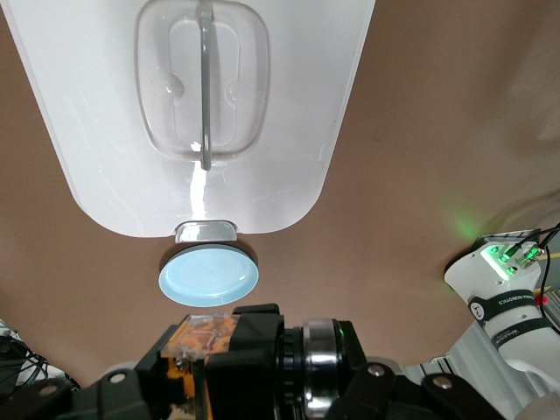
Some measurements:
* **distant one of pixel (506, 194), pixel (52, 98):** Pixel (506, 194)
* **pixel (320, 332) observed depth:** 128 mm
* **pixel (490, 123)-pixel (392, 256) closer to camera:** Pixel (490, 123)
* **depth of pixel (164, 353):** 126 mm
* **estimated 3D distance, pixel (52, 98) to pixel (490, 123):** 575 mm
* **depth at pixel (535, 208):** 713 mm
